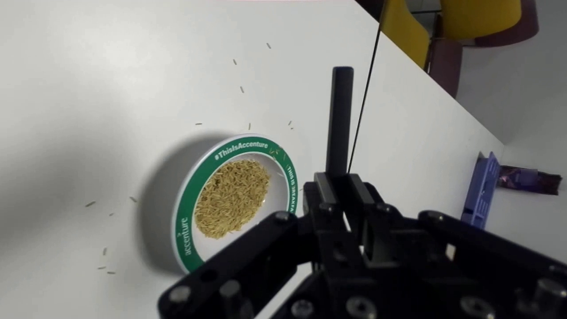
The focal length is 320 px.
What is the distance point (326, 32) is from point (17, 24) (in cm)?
34.4

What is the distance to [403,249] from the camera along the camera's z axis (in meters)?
0.099

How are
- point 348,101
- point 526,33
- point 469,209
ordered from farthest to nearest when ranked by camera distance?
point 526,33 > point 469,209 > point 348,101

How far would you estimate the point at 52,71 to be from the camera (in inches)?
9.43

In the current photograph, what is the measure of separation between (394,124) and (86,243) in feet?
1.850

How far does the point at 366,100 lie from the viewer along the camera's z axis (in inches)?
22.08

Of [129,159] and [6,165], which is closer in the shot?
[6,165]

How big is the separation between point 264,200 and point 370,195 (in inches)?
10.21

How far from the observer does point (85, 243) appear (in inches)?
10.95

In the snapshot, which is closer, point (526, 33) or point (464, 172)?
point (464, 172)

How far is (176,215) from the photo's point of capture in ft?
0.922

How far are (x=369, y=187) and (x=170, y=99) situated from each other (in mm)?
229

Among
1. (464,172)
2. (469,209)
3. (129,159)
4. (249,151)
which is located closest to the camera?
(129,159)

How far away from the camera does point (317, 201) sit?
0.143 meters

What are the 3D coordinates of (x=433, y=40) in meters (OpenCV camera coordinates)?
(0.641, -0.516, 1.385)

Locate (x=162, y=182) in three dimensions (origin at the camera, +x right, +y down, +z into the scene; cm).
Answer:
(-12.0, 2.2, 31.9)

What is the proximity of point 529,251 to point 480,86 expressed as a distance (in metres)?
1.906

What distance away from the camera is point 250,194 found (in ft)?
1.231

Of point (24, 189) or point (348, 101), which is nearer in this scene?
point (348, 101)

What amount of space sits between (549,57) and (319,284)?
1961mm

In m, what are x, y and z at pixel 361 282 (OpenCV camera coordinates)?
(0.020, 0.031, 0.082)

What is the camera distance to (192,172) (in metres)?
0.286

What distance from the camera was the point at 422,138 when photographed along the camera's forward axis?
2.534 ft
